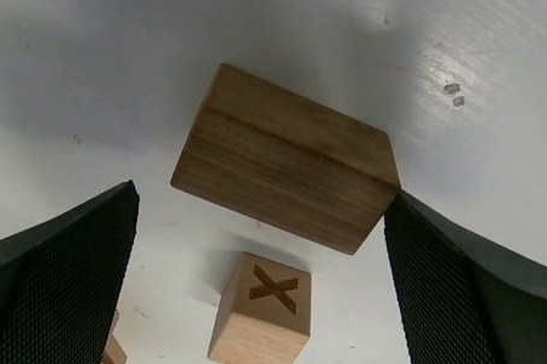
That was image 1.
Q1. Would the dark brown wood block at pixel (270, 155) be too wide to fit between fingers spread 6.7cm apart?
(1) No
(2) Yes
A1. (1)

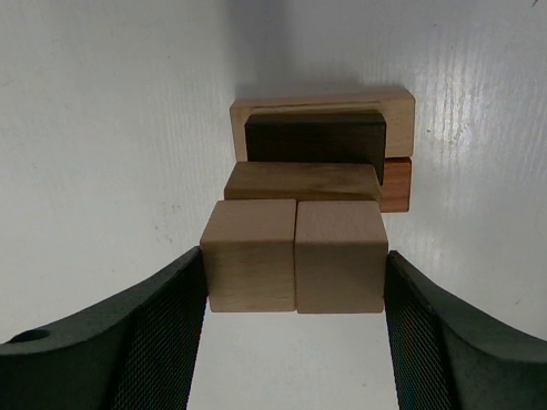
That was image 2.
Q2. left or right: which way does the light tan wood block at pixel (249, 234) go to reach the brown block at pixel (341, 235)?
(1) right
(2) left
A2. (1)

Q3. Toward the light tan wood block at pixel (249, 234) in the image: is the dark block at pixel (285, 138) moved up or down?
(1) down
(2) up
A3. (1)

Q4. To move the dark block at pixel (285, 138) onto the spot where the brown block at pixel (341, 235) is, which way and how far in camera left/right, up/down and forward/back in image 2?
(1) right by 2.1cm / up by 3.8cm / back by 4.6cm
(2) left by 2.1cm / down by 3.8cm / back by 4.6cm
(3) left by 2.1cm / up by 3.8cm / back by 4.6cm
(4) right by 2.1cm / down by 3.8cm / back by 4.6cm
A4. (4)

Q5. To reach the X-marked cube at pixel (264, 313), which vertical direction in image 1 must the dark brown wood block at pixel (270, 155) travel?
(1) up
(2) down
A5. (2)

